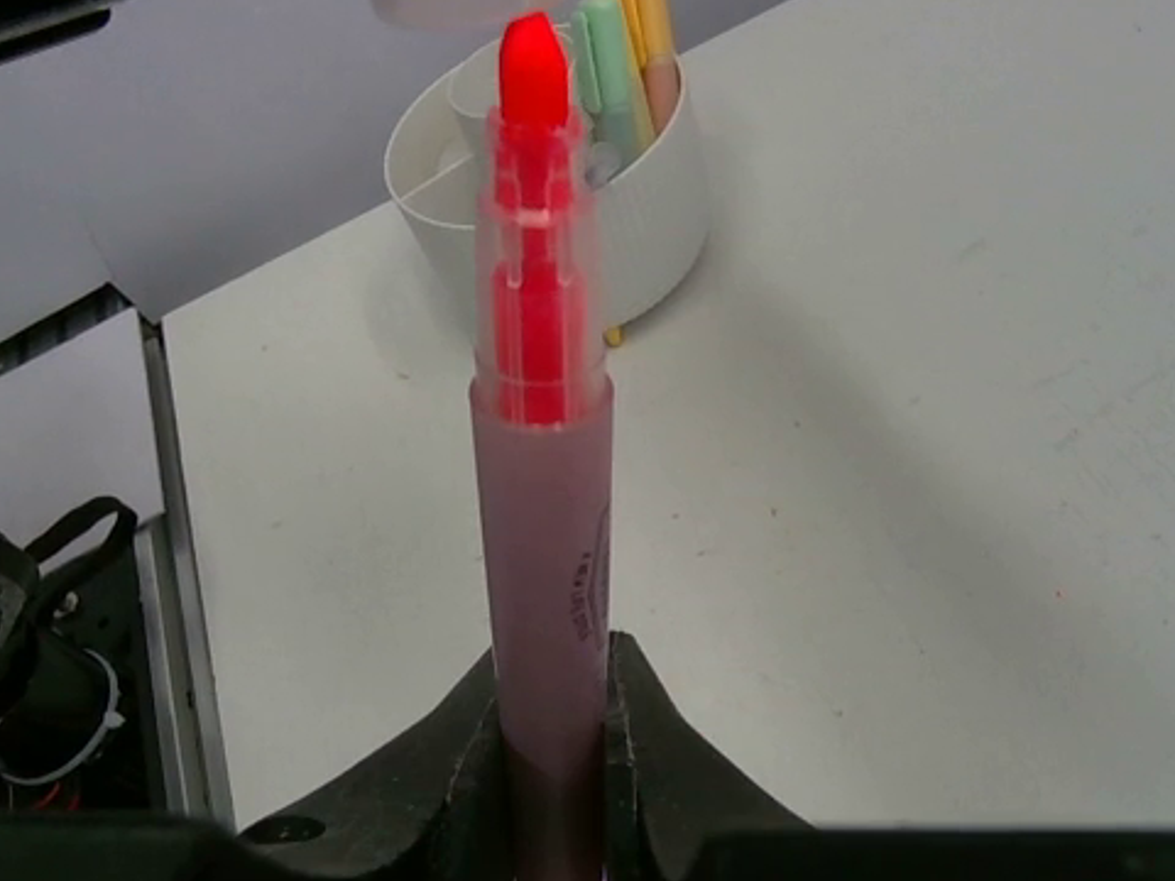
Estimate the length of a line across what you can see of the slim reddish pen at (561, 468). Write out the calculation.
True size ≈ 1.1 cm
Endpoints: (478, 468), (610, 468)
Apparent size = 610 − 478 = 132 px
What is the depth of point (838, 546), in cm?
39.7
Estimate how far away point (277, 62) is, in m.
0.568
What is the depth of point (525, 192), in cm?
6.2
